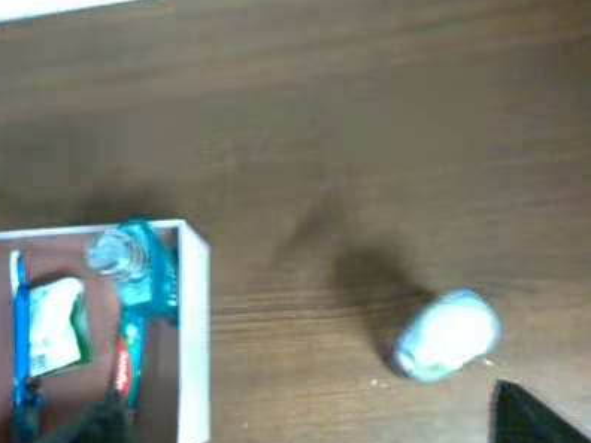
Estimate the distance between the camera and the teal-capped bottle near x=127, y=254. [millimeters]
323 mm from the camera.

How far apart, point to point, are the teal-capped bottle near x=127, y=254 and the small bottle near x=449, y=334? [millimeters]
Around 217 mm.

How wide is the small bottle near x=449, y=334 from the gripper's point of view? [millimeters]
Something like 48 mm.

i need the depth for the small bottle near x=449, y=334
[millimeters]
Approximately 306 mm.

